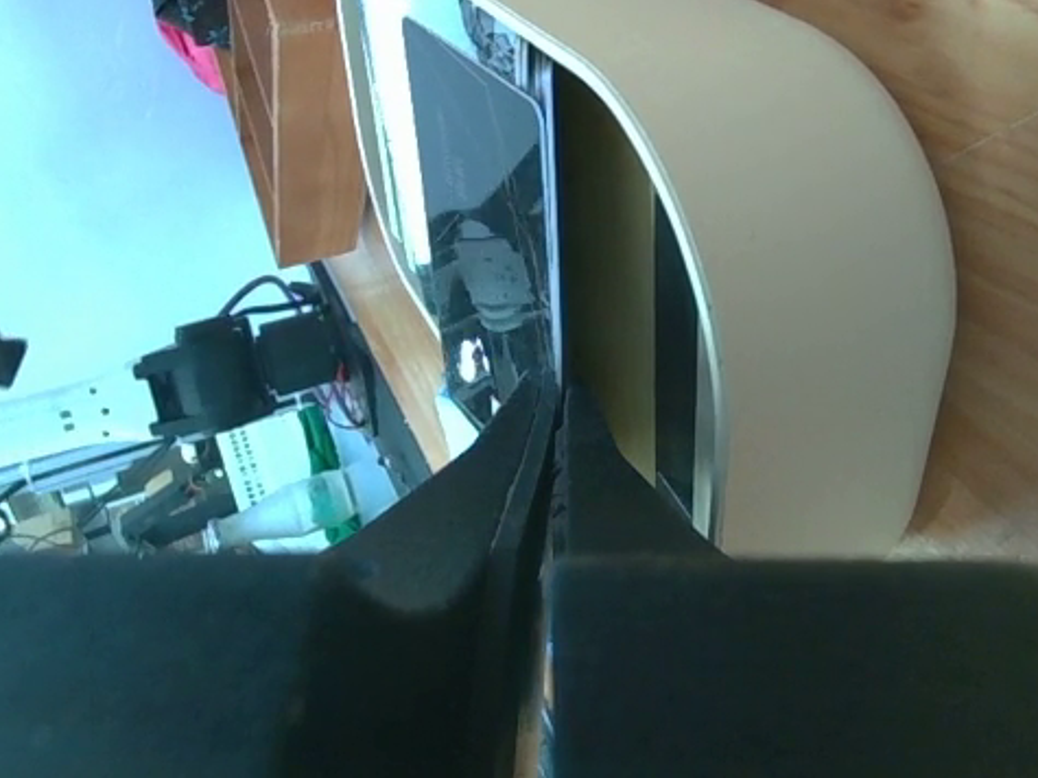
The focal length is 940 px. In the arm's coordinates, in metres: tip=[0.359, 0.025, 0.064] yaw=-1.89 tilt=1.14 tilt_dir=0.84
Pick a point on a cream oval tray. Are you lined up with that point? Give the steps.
Cream oval tray: at (792, 232)
Going straight down, the gripper lands at: (633, 371)
Gap right in the picture ~ 0.032 m
Gap up in the picture ~ 0.039 m
Picture right, in the arm's axes = (cos(yaw), sin(yaw)) = (cos(-1.89), sin(-1.89)) = (-0.314, -0.949)
Picture up, in the arm's axes = (-sin(yaw), cos(yaw)) = (0.949, -0.314)
Move = gap right * picture right + gap up * picture up = 0.032 * (-0.314, -0.949) + 0.039 * (0.949, -0.314) = (0.027, -0.043) m
Goal = tip + move = (0.359, 0.025) + (0.027, -0.043) = (0.386, -0.018) m
Length of the move = sqrt(0.027**2 + (-0.043)**2) = 0.051 m
Lined up (within 0.02 m)? 0.051 >= 0.02, so no
